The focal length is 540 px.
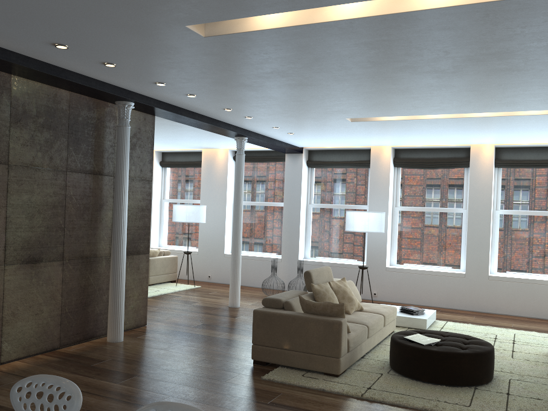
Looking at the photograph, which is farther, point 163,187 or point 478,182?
point 163,187

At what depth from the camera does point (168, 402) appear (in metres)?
2.21

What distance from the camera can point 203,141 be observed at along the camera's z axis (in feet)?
34.9

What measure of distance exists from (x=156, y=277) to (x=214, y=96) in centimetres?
579

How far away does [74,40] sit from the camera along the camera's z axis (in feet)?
14.6

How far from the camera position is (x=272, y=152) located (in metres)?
11.8

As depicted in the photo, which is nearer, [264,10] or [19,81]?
[264,10]

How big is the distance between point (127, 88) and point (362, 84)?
8.79 feet

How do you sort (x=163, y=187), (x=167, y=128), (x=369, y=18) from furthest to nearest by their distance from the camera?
1. (x=163, y=187)
2. (x=167, y=128)
3. (x=369, y=18)

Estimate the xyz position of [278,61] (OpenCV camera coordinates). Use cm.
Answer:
(4, -130, 484)

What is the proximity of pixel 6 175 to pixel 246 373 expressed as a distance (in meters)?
3.11

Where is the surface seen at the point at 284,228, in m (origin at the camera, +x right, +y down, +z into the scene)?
(0.23, 0.49, 11.31)

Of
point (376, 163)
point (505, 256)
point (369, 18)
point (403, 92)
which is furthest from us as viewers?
point (376, 163)

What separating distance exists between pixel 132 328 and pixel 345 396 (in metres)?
3.41

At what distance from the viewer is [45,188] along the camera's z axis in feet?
18.8

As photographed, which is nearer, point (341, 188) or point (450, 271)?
point (450, 271)

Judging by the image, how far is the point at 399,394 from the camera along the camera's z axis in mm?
4885

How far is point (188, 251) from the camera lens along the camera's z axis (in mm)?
11361

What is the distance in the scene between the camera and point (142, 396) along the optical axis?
4601 mm

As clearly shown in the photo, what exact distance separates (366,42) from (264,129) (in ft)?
15.3

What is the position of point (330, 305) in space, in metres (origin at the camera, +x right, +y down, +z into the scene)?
(0.58, 1.02, 5.46)

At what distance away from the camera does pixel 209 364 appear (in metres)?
5.66

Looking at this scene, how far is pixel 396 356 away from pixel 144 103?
411 cm
